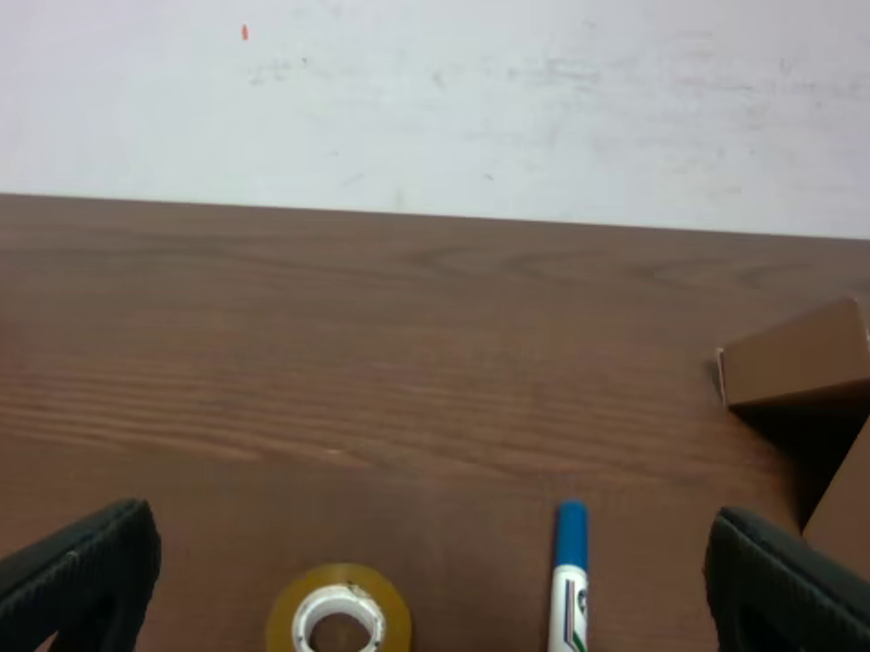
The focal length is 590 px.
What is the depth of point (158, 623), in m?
0.242
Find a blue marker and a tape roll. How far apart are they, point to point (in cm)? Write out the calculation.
Blue marker: at (570, 576), depth ~ 24.9 cm
Tape roll: at (347, 589), depth ~ 23.8 cm
Gap across the image ~ 9.3 cm
Depth gap = 24.9 - 23.8 = 1.1 cm
Total distance = sqrt(gap across the image**2 + depth gap**2) = sqrt(9.3**2 + 1.1**2) = 9.4 cm
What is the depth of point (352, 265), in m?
0.513
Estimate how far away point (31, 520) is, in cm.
28.3
